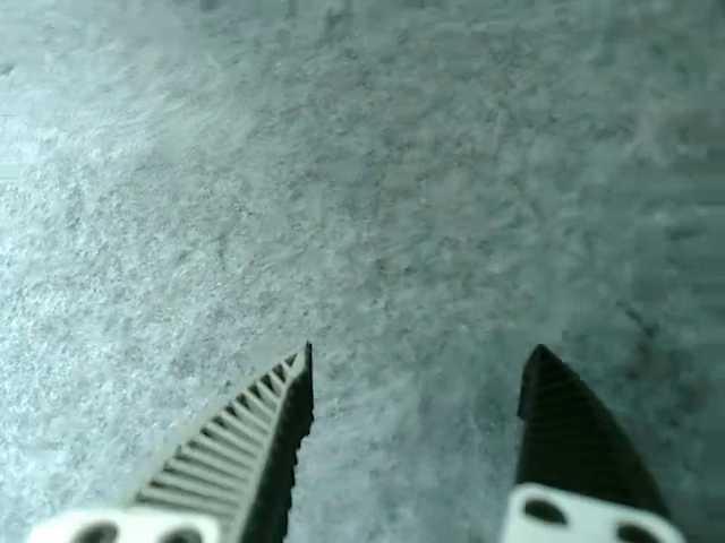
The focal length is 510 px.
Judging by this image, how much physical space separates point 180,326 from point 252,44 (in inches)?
5.15

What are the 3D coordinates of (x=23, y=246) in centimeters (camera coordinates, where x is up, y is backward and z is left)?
(1.3, -24.7, 16.3)

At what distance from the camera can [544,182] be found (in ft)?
0.532

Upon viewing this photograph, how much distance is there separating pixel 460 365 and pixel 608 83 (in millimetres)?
103

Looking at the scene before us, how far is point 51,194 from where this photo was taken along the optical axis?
0.825 feet

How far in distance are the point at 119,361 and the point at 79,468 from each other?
0.042m

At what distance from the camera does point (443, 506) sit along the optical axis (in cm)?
14.4

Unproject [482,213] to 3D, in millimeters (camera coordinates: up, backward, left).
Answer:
(19, -167, -39)

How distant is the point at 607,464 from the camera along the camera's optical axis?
84mm

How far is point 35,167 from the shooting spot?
263 mm

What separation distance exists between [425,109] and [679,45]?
8.2 cm

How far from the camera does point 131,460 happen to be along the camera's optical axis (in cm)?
18.7

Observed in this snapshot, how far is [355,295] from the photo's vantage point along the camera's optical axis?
174mm

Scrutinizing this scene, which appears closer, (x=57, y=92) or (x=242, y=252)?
(x=242, y=252)

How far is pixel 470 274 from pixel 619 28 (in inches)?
3.80

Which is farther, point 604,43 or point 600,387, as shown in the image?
point 604,43

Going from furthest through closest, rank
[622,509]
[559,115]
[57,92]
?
[57,92]
[559,115]
[622,509]

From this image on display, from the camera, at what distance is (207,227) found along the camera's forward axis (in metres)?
0.208

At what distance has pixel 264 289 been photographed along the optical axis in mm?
189

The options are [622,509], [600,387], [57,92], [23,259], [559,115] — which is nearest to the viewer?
[622,509]

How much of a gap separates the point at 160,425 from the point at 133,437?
0.49 inches

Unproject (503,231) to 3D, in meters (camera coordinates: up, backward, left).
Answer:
(0.013, -0.162, -0.045)

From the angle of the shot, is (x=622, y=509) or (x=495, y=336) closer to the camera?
(x=622, y=509)
